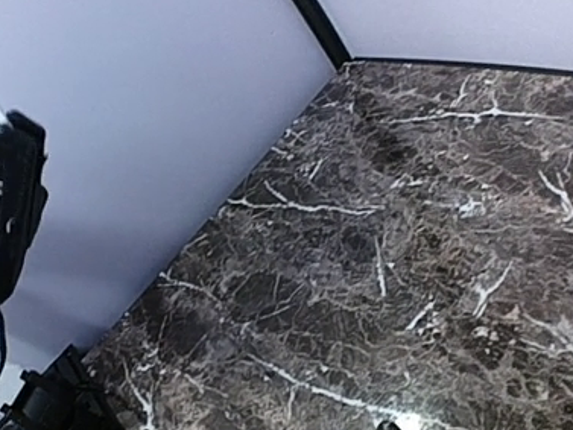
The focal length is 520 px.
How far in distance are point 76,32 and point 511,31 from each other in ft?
2.047

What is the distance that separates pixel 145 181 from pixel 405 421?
0.538 metres

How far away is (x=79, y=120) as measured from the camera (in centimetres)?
70.7

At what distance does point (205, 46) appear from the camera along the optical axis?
815 millimetres

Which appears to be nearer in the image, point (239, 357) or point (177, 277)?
point (239, 357)

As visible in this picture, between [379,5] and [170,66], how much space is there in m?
0.359

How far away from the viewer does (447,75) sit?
76.3 centimetres

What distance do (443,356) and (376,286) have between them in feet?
0.411

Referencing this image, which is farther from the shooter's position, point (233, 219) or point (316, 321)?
point (233, 219)

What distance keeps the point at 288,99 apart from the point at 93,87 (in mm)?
371

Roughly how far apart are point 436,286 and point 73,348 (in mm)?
579

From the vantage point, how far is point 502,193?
0.569m

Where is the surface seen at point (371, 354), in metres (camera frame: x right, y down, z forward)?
(0.090, 0.143, 0.524)

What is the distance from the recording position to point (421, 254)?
57.6 cm

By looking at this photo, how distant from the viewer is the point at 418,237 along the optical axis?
0.594 metres

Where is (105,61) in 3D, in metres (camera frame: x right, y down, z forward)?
(-0.264, -0.228, 0.713)

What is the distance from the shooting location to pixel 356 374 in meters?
0.516

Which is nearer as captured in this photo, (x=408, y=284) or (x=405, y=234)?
(x=408, y=284)

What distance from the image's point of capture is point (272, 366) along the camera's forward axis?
576 millimetres

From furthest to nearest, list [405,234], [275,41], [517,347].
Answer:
[275,41] > [405,234] > [517,347]

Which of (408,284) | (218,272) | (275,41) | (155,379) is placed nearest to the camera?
(408,284)

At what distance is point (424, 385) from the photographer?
47.1 centimetres

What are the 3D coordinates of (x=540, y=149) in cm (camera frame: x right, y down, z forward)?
(30.8, -7.3, 57.7)
